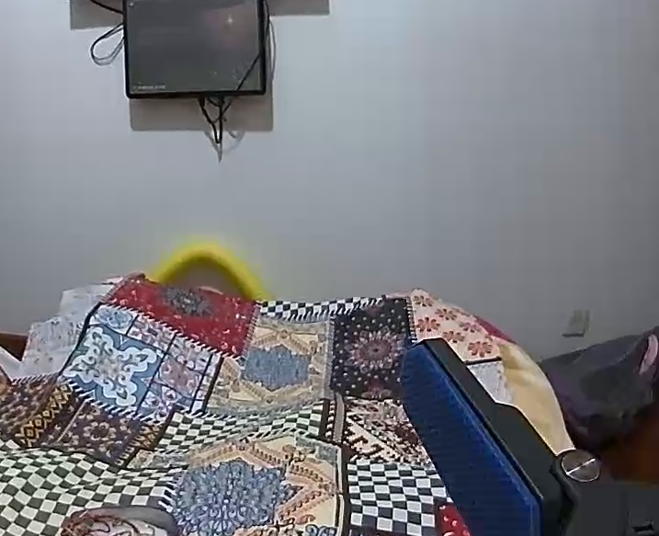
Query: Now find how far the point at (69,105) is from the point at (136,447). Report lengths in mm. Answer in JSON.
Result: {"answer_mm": 1216}
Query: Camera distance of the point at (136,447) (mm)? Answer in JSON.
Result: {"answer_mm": 648}
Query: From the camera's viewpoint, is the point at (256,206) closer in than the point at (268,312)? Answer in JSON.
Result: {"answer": false}
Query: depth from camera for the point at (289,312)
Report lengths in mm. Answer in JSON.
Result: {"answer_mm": 1055}
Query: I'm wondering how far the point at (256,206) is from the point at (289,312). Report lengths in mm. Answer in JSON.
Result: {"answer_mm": 627}
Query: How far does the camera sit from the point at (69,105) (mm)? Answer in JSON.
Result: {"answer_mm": 1488}
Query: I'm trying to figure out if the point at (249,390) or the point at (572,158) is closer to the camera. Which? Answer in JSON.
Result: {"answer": "point at (249,390)"}
